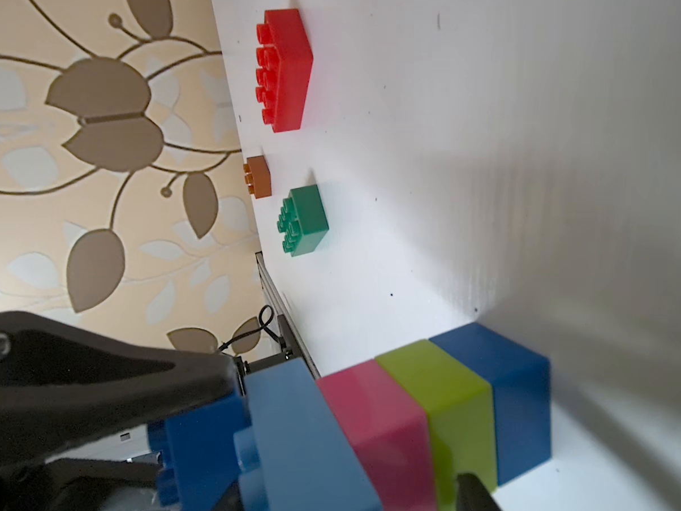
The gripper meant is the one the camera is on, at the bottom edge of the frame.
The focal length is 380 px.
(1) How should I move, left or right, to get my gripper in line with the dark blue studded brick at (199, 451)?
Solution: Left
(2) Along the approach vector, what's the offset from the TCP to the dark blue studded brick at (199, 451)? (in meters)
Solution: 0.020 meters
